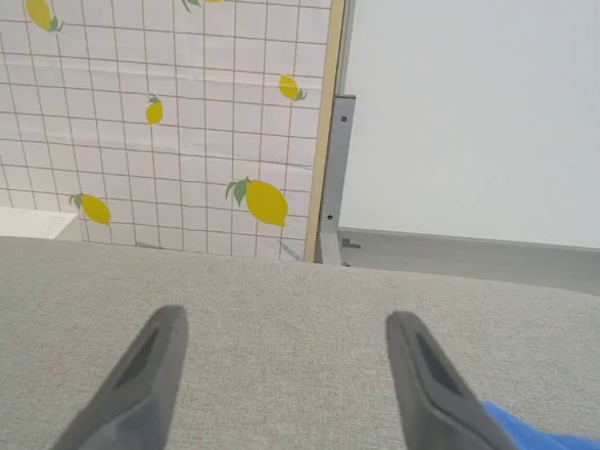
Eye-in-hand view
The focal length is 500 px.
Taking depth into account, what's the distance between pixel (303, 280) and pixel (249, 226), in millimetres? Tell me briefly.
The direct distance between pixel (303, 280) and pixel (249, 226) works out to 491 mm.
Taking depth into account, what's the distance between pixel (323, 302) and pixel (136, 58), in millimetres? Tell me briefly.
The direct distance between pixel (323, 302) and pixel (136, 58) works out to 563 mm.
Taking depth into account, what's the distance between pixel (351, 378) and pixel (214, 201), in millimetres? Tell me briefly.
The direct distance between pixel (351, 378) and pixel (214, 201) works out to 600 mm.
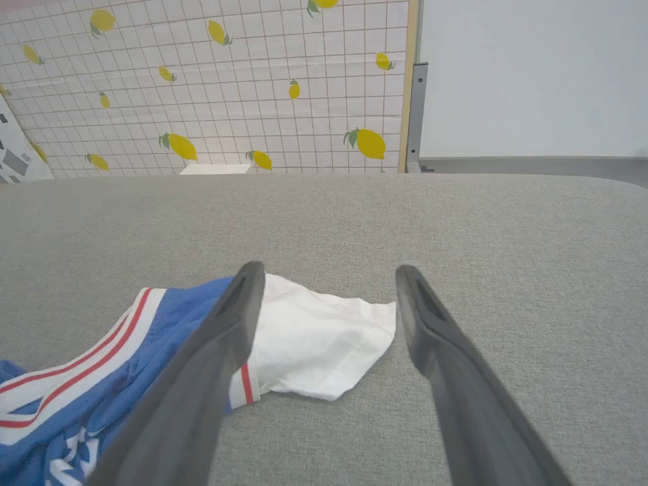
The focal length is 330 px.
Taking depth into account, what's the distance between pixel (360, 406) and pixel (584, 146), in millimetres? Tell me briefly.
The direct distance between pixel (360, 406) and pixel (584, 146) works out to 1082 mm.
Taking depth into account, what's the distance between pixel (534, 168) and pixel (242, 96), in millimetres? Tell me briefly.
The direct distance between pixel (534, 168) and pixel (242, 96) works out to 855 mm.
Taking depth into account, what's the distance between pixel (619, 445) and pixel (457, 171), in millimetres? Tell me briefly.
The direct distance between pixel (619, 445) and pixel (457, 171) works out to 931 mm.
